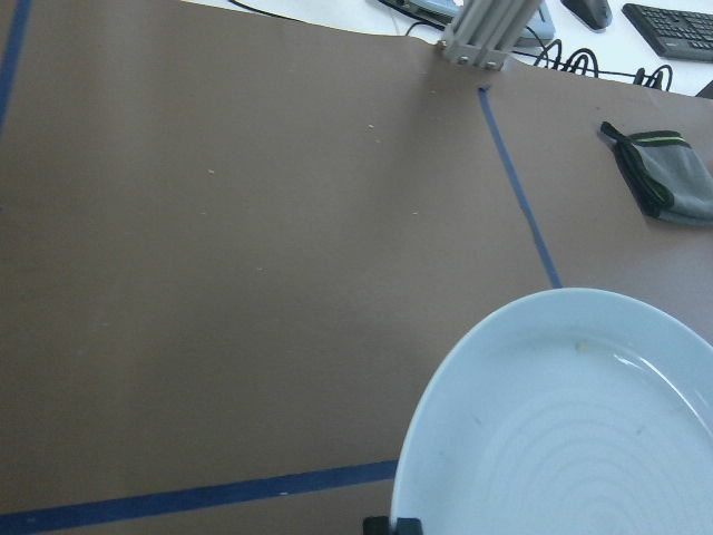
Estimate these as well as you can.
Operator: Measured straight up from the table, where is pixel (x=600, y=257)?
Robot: 0.0 inches
